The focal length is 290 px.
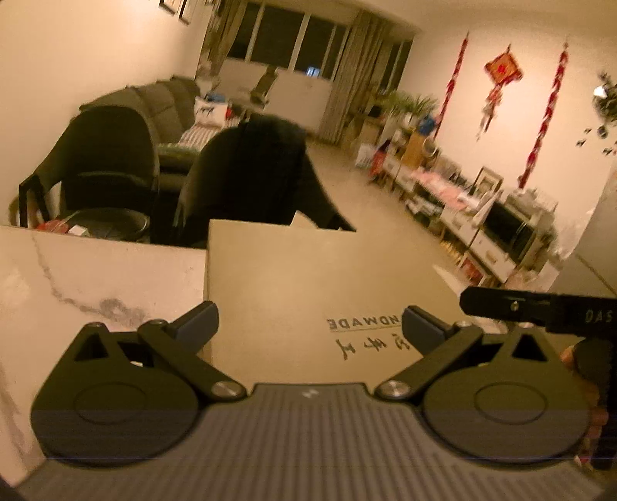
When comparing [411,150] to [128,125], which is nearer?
[128,125]

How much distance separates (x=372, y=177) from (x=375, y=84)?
2.175 m

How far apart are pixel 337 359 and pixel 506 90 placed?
119.53 inches

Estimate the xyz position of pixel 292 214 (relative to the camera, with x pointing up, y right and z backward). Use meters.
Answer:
(0.080, -0.060, -0.959)

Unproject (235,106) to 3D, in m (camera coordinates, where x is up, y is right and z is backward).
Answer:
(1.605, -0.913, -3.140)

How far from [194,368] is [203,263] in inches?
13.29

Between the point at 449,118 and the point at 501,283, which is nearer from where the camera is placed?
the point at 501,283

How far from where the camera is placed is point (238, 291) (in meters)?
0.196

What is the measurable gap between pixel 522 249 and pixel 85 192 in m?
2.549

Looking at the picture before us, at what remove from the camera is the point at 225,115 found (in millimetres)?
2651

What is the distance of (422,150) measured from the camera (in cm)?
305.5

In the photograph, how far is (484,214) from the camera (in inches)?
79.50

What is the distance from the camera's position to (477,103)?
7.852ft

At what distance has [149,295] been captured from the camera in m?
0.305

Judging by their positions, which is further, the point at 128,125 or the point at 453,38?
the point at 453,38

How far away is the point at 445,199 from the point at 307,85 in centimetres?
323.9

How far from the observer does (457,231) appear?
2324mm

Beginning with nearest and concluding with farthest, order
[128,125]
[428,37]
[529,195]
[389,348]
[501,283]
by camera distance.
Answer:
[389,348] → [128,125] → [529,195] → [501,283] → [428,37]

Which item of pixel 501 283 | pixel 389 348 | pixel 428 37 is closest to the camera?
pixel 389 348

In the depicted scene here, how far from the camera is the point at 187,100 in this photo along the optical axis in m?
2.254

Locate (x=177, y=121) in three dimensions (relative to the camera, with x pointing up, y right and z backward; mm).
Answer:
(883, -1000, -1869)

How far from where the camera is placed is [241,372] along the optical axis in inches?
5.47

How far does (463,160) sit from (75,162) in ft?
10.381
